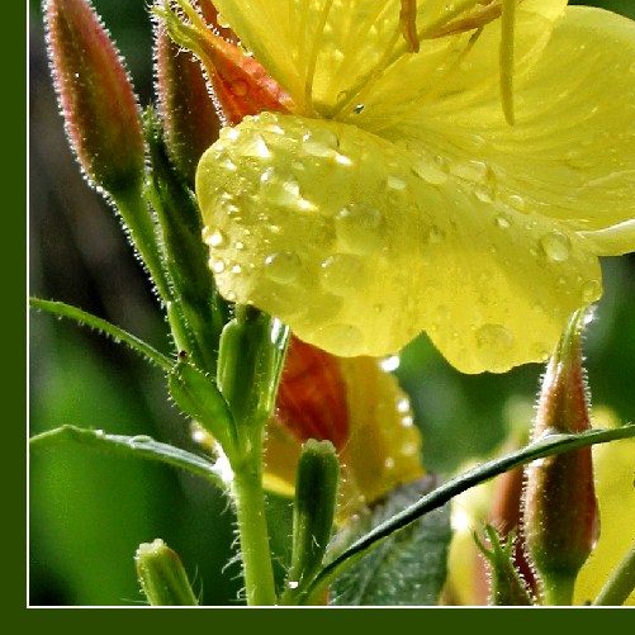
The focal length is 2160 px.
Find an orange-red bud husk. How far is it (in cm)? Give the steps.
Position in the image: (562, 473)
Opposite edges: (559, 597), (579, 311)
Apparent span = sqrt((579 - 559)^2 + (597 - 311)^2) = 287 px
True span ≈ 1.9 cm
Distance from the camera = focal length * true span / apparent span = 2160 * 1.9 / 287 = 14.3 cm
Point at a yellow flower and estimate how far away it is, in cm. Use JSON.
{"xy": [417, 64], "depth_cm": 14.4}
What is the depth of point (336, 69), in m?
0.14
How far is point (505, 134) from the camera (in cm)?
14.7
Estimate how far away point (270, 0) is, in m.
0.14
